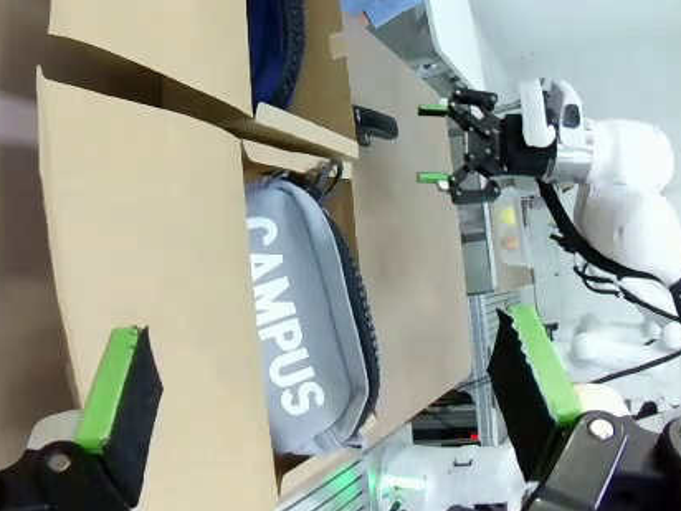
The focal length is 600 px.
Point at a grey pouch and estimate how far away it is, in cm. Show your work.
Location: (298, 311)
Edge pixels: (297, 184), (331, 450)
Size in pixels = √((331 − 297)² + (450 − 184)²) = 268 px
True size ≈ 18.6 cm
Distance from the camera = focal length × true size / size in pixels = 600 × 18.6 / 268 = 41.6 cm
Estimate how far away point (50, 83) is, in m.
0.22
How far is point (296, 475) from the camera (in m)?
0.38
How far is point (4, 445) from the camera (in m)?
0.28
